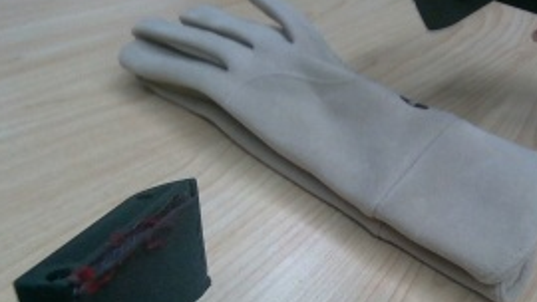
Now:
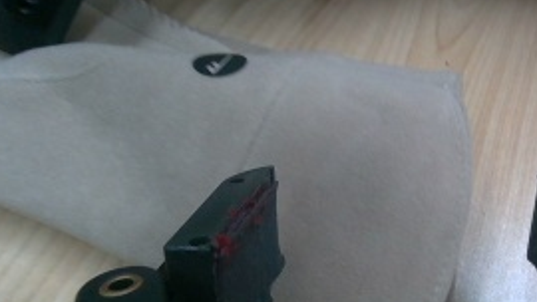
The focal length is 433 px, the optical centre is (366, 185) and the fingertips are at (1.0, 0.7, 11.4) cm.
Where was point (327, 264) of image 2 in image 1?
[460, 218]
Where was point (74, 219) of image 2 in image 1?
[312, 158]
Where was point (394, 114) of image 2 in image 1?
[509, 158]
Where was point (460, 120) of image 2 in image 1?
out of view
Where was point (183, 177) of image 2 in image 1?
[385, 152]
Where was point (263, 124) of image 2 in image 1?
[436, 138]
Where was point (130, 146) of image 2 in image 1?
[352, 129]
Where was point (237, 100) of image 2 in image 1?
[424, 122]
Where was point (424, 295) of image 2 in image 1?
[519, 245]
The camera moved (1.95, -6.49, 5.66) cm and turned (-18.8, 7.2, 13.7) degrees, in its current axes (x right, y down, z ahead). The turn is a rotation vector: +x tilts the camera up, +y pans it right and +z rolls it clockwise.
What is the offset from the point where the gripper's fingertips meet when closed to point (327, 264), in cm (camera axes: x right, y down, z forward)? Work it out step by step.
Match in image 1: (460, 218)
Lens distortion: small
Corrected for the turn = (460, 218) rotated by (18.8, -7.2, -13.7) degrees = (395, 58)
Parallax in y = 58 - 264 = -206 px
Pixels from centre = 58 - 185 = -127 px
Depth = (focal length * move down - pixels from centre * move ahead) / parallax = (433 * (-6.49) - (-127) * 5.66) / (-206) = (-2810.17 - (-718.82)) / (-206) = -2091.35 / (-206) = 10.2 cm
Right of the camera = (x - centre x) * depth / focal length = (327 - 366) * 10.2 / 433 = -0.9 cm
Down from the camera = (y - centre y) * depth / focal length = (264 - 185) * 10.2 / 433 = 1.9 cm
Offset = (right, down, depth) - fingertips = (-0.9, 1.9, 10.2) - (1.0, 0.7, 11.4) = (-1.9, 1.2, -1.2) cm
Between the fingers? yes
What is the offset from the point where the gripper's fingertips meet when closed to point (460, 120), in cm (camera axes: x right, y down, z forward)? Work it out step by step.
Match in image 1: out of view, so can't triangulate
Estimated depth: about 14.7 cm
Right of the camera = (x - centre x) * depth / focal length = (460 - 366) * 14.7 / 433 = 3.2 cm
Down from the camera = (y - centre y) * depth / focal length = (120 - 185) * 14.7 / 433 = -2.2 cm
Offset = (right, down, depth) - fingertips = (3.2, -2.2, 14.7) - (1.0, 0.7, 11.4) = (2.2, -2.9, 3.3) cm
Between the fingers? no
